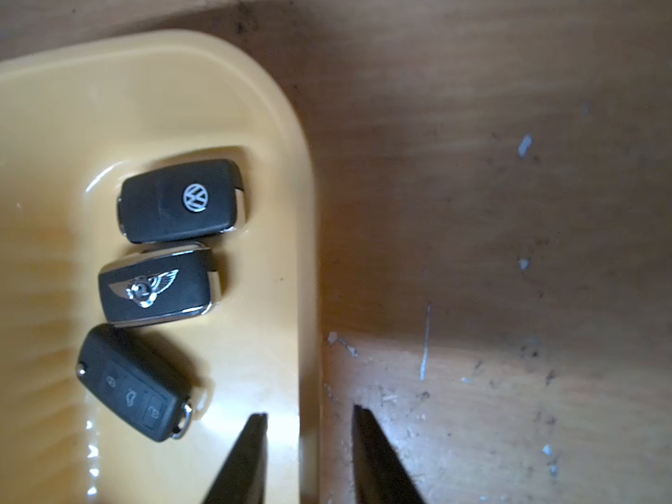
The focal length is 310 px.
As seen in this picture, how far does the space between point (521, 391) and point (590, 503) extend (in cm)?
4.8

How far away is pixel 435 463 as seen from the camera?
14.4cm

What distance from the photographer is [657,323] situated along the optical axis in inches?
5.25

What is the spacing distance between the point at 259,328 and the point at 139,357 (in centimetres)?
6.0

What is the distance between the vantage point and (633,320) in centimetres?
13.4

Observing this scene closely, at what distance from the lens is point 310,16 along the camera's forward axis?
14.7cm

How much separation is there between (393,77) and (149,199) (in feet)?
0.40

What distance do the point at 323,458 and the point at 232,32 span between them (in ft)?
0.66

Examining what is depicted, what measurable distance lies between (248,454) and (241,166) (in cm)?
11.0

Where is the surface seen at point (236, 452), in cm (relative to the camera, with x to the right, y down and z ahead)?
(-2.5, 4.7, 7.6)

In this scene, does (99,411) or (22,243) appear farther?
(99,411)

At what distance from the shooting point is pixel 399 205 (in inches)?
5.64

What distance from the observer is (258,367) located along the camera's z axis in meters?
0.15

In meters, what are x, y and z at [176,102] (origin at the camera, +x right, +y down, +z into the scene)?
(-0.067, -0.059, 0.124)

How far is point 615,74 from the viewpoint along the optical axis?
0.436 ft

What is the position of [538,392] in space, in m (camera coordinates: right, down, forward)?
(0.082, 0.054, 0.139)

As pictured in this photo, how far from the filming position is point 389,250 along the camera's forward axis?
144 mm

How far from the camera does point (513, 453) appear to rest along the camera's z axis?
0.14 m

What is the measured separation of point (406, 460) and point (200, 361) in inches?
4.18
